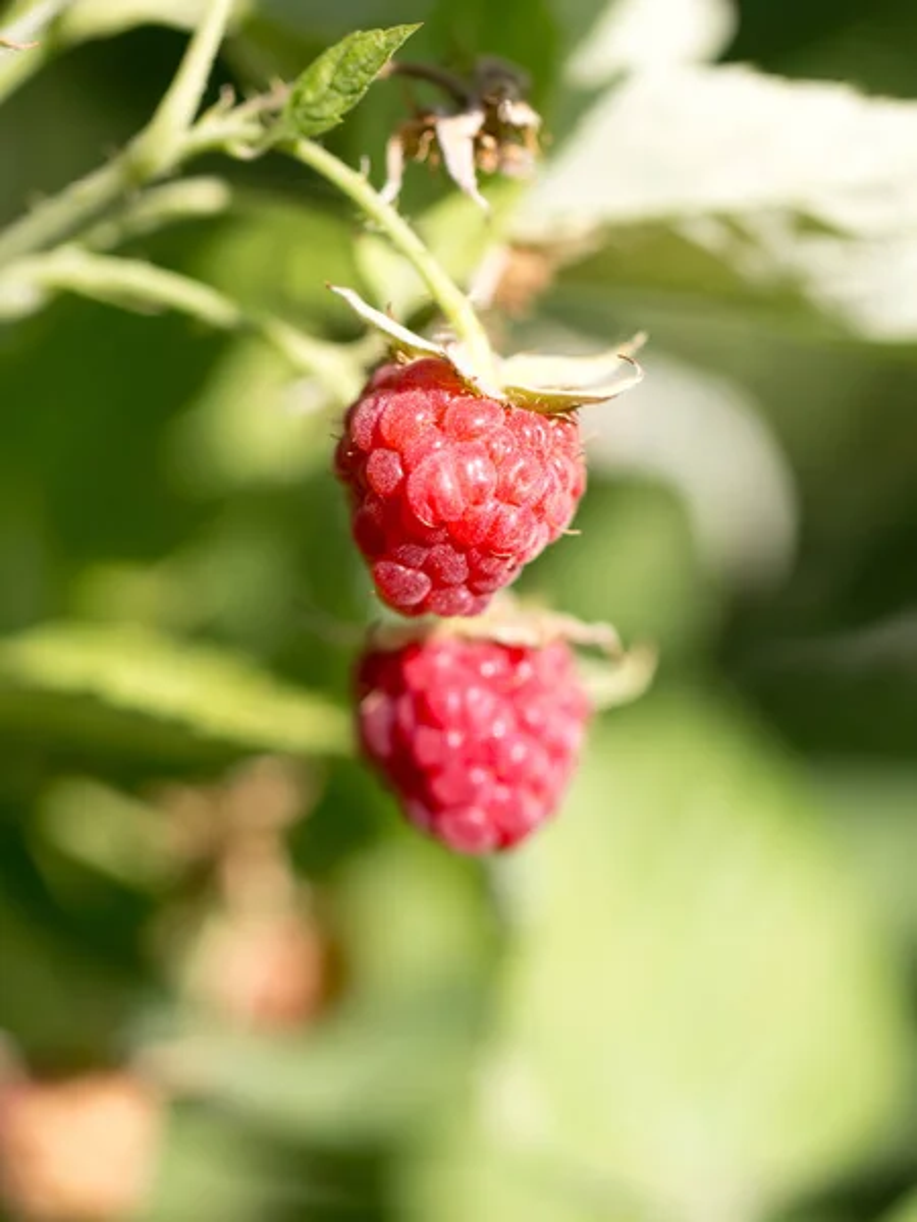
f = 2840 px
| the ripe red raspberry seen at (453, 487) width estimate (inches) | 0.7 |
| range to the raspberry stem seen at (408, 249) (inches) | 7.9 |
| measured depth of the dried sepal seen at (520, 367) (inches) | 8.3 |
